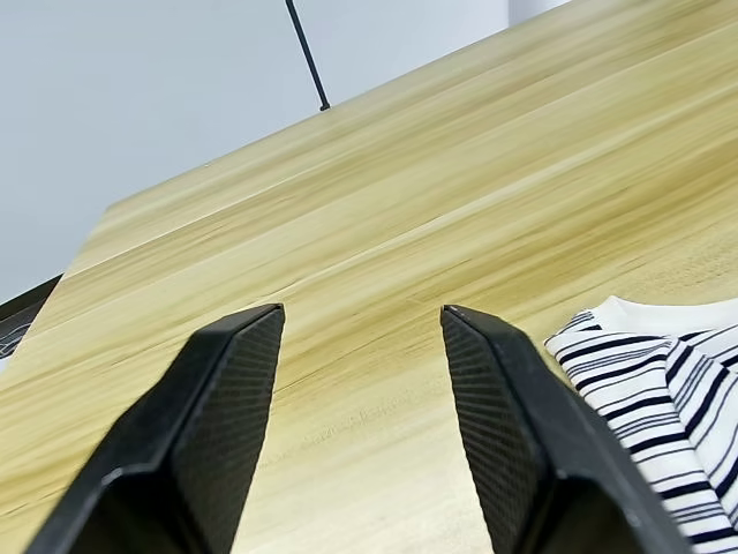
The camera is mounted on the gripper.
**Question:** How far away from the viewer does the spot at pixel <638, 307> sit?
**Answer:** 21.7 centimetres.

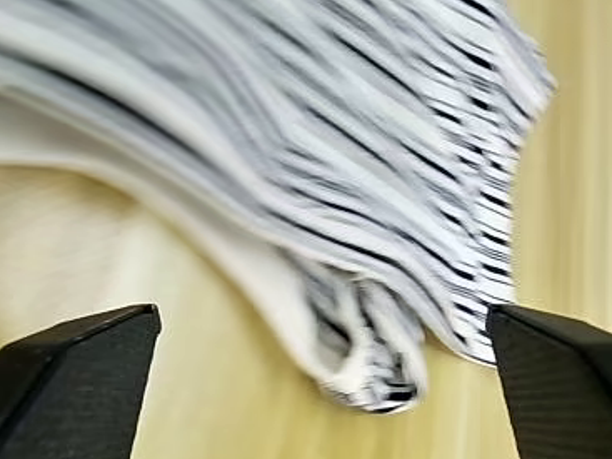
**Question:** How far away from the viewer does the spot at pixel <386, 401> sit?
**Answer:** 19.5 centimetres.

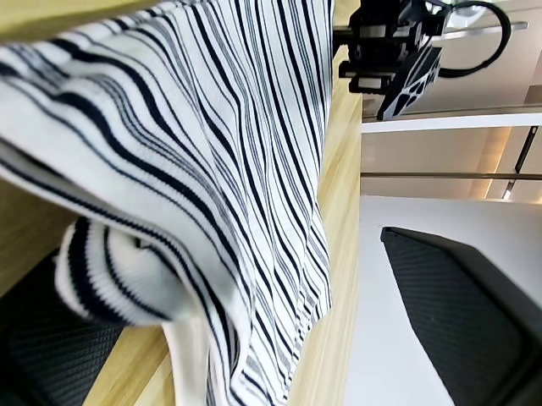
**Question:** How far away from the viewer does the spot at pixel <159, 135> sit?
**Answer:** 7.9 centimetres.

